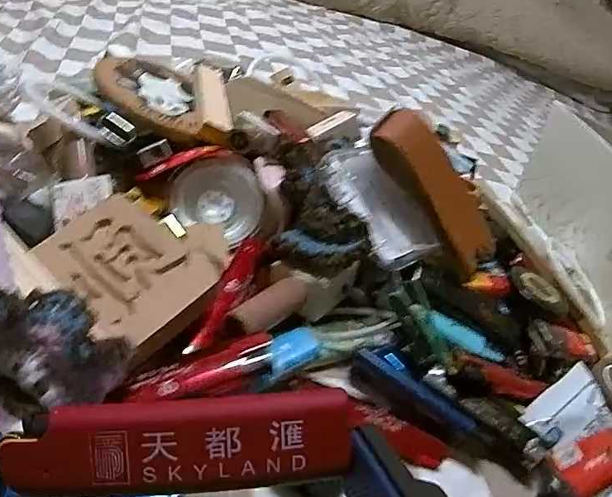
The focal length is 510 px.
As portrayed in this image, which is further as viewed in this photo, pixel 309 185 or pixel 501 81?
pixel 501 81

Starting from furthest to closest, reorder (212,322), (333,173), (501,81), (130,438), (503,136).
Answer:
(501,81), (503,136), (333,173), (212,322), (130,438)

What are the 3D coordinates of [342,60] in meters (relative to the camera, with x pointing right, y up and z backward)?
(0.063, 0.264, -0.691)

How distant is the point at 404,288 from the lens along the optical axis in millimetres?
275

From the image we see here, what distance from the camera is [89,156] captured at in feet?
0.862

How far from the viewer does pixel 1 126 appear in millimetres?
263

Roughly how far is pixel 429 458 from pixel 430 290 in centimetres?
9.9

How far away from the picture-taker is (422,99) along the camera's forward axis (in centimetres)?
66.5

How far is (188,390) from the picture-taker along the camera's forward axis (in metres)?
0.184

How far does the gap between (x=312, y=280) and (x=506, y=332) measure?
0.127m

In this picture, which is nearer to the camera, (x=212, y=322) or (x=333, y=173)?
(x=212, y=322)

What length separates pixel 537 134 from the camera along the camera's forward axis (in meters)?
0.763

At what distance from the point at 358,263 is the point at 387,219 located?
0.097 feet

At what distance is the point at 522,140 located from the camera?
0.702 metres

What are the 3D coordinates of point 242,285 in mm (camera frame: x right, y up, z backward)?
(-31, -18, -249)

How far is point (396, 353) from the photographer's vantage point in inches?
10.50

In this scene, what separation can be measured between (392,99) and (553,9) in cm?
87.8

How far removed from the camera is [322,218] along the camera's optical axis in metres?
0.267

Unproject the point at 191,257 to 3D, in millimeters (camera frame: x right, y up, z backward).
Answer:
(-50, -4, -221)

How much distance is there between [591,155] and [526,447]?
0.969 feet

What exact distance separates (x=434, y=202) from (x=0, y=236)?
0.741 feet

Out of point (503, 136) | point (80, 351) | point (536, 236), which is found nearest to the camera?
point (80, 351)

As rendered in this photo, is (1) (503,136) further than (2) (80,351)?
Yes
